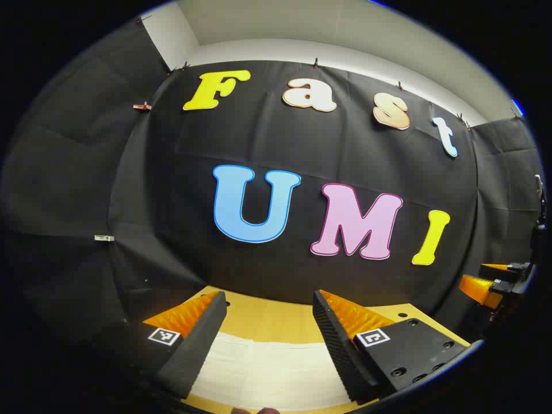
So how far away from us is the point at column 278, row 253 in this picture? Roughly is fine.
0.69 m
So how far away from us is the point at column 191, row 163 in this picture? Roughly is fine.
0.65 m
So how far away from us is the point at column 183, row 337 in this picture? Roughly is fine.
0.06 m
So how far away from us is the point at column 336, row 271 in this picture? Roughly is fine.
0.68 m
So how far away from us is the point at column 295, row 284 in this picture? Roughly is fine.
0.71 m
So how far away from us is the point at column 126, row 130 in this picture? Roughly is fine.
0.55 m
